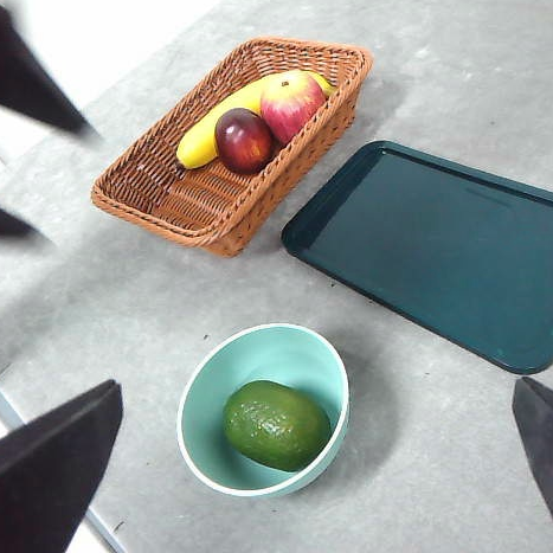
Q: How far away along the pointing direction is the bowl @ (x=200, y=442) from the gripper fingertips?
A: around 18.7 cm
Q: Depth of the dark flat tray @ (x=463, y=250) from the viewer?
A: around 44.7 cm
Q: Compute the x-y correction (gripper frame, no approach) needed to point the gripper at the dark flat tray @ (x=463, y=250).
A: right by 12.2 cm; down by 7.7 cm
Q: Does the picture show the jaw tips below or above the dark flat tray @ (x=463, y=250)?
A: below
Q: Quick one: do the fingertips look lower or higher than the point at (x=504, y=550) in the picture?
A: higher
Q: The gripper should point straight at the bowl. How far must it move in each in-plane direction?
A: left by 7.8 cm; down by 16.6 cm
